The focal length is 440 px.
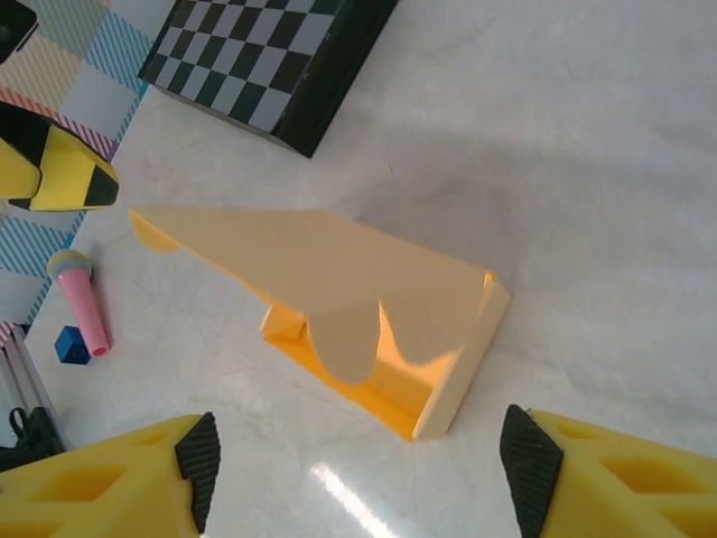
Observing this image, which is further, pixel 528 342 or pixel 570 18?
pixel 570 18

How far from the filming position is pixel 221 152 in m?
0.513

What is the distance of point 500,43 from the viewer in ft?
1.093

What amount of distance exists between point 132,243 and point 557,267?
51.9 centimetres

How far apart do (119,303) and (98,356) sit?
0.072m

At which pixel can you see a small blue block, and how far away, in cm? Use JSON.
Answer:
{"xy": [70, 345], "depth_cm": 53.7}

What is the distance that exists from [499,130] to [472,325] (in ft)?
0.511

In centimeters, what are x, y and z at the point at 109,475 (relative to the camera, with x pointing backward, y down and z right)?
(-6.9, 3.3, -3.9)

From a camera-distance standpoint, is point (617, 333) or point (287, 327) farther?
point (287, 327)

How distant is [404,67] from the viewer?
15.07 inches

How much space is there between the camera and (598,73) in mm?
284

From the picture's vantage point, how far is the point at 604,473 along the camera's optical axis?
0.065 m

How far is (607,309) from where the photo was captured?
0.809ft

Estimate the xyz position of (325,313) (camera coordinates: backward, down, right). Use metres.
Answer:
(-0.150, 0.015, -0.009)

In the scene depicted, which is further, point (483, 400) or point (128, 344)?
point (128, 344)

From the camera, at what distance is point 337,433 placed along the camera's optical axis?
325mm

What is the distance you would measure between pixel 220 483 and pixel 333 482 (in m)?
0.122

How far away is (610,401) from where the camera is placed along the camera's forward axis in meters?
0.235

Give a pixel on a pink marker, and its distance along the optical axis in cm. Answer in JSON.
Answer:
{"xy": [81, 309], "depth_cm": 55.0}
